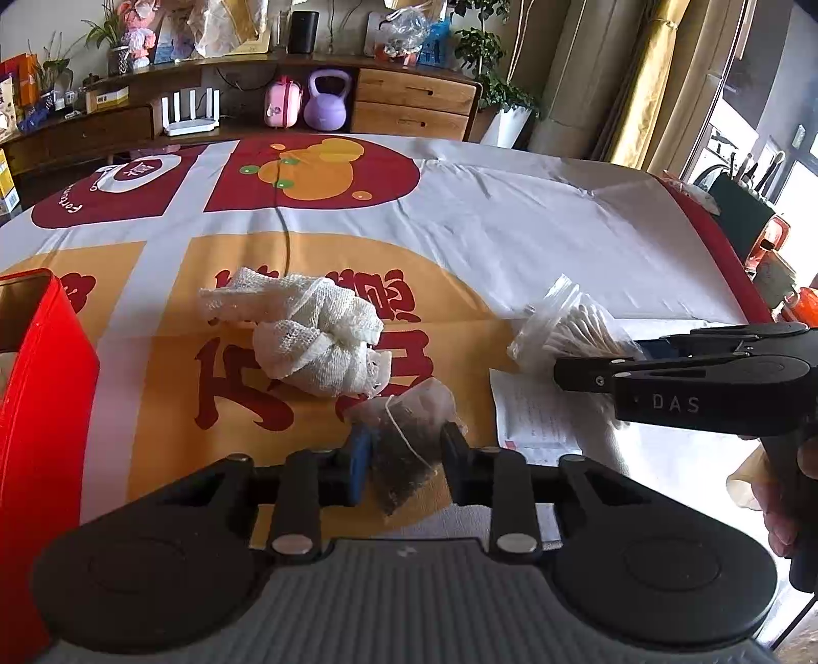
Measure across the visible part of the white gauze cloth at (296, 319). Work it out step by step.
True size ≈ 4.8 cm
Edges: (288, 383), (302, 275)
Size in the image = √((302 − 288)² + (383 − 275)²) = 109 px
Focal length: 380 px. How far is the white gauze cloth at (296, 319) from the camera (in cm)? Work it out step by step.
Distance from the camera = focal length × true size ÷ size in the image = 380 × 4.8 ÷ 109 = 16.7 cm
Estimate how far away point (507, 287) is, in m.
0.279
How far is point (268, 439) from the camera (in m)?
0.162
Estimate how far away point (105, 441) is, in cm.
13.9
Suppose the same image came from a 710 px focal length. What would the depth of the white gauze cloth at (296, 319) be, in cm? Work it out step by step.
Distance from the camera = focal length × true size ÷ size in the image = 710 × 4.8 ÷ 109 = 31.3 cm
